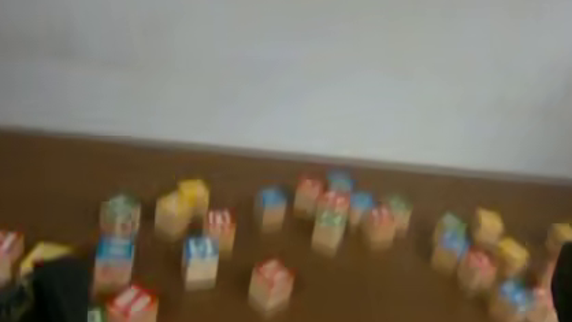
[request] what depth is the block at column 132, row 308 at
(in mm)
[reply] 361 mm
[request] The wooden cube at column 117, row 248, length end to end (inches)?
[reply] 1.9 in
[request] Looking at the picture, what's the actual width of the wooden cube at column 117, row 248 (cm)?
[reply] 3.2 cm
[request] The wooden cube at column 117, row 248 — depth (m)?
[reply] 0.416 m
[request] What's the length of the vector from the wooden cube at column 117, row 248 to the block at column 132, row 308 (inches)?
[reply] 2.9 in
